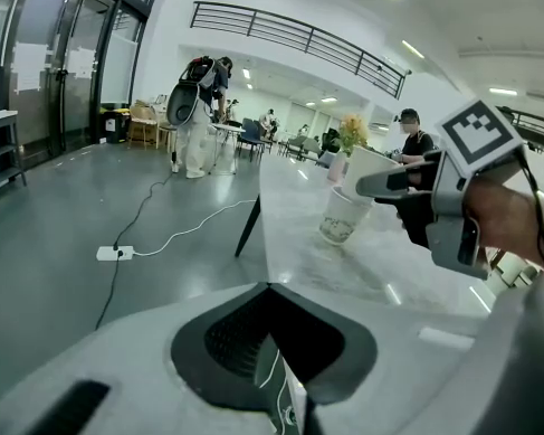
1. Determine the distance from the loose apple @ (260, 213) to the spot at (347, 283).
not in the image
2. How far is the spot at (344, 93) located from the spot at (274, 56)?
~7.4 feet
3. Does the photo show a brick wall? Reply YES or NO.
NO
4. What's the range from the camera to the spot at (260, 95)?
~15.4 feet
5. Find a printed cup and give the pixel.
(342, 218)
